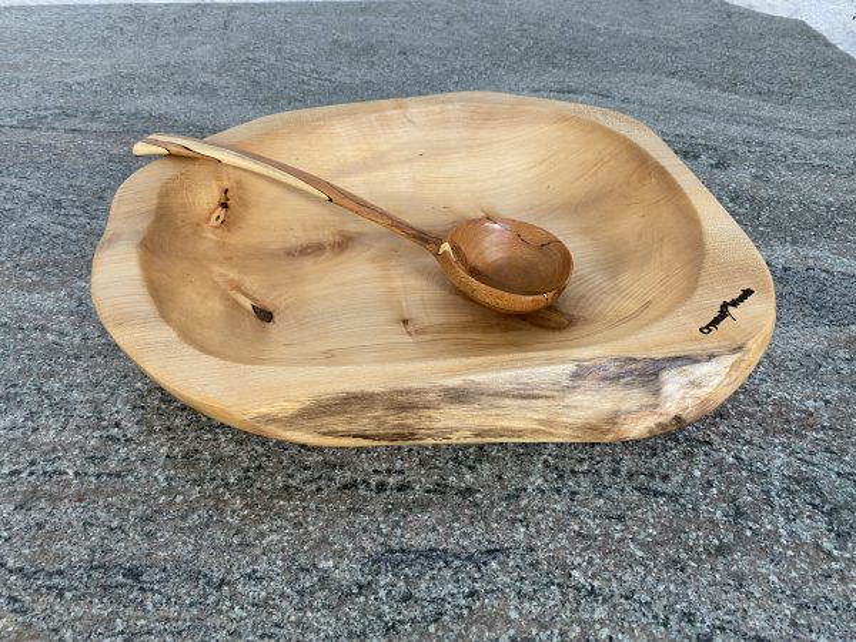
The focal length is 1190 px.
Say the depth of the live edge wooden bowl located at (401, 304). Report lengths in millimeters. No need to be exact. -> 703mm.
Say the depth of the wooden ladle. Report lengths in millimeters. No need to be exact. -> 724mm.
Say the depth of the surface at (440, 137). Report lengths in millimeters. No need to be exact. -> 807mm.
